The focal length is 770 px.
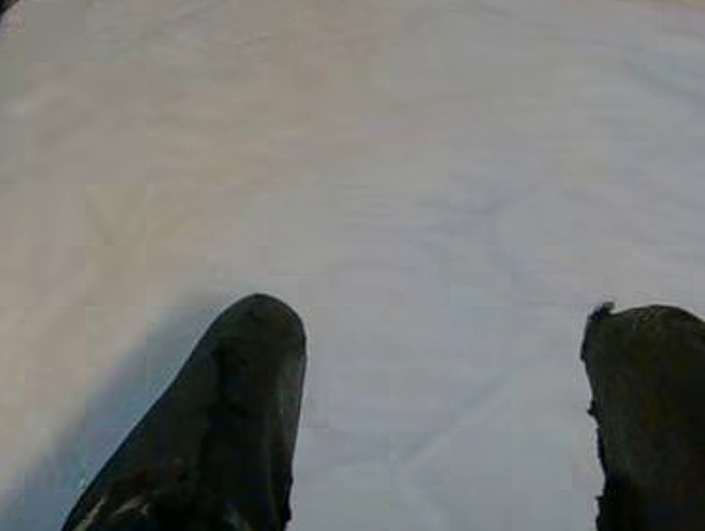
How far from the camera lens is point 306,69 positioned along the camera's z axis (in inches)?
23.08

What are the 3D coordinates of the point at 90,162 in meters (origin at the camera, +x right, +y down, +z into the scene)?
(-0.187, -0.073, 0.555)

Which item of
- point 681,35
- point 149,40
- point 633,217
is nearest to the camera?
point 633,217

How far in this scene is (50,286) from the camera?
0.448 metres

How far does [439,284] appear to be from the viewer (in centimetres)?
36.6

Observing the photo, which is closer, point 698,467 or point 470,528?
point 698,467

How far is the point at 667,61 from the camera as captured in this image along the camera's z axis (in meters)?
0.457

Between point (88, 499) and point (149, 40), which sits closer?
point (88, 499)

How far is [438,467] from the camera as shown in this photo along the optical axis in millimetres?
301

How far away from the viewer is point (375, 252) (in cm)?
39.6

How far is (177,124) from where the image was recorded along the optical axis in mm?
566

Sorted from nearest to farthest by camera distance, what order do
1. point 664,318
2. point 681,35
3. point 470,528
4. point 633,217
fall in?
point 664,318
point 470,528
point 633,217
point 681,35

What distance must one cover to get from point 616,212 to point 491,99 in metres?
0.142

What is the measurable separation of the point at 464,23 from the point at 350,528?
0.406 metres

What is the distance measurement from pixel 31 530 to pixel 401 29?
43.2 cm

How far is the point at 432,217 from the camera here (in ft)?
1.330

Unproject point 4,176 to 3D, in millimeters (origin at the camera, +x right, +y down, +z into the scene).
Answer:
(-254, -66, 571)

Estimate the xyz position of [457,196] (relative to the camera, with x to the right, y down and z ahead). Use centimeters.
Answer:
(5.7, -3.7, 41.4)

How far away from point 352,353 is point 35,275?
221 millimetres

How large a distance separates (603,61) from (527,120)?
75 millimetres

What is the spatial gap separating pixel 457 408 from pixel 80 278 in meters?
0.245

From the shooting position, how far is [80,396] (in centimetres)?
37.8

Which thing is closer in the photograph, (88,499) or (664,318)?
(88,499)
